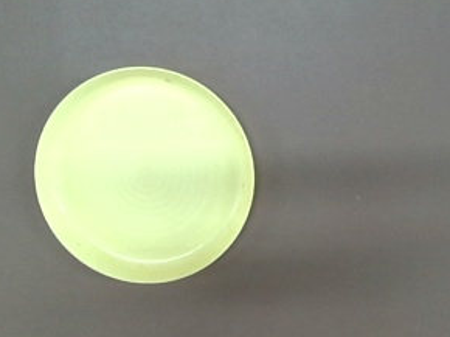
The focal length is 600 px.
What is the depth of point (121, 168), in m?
0.52
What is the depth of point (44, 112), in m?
0.52
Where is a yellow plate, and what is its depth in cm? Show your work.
Location: (143, 156)
Edges: (34, 174), (253, 174)
Apparent size = 253 - 34 = 219 px
Actual size: about 18.9 cm
Depth = focal length * actual size / apparent size = 600 * 18.9 / 219 = 51.8 cm
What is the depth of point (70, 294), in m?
0.55
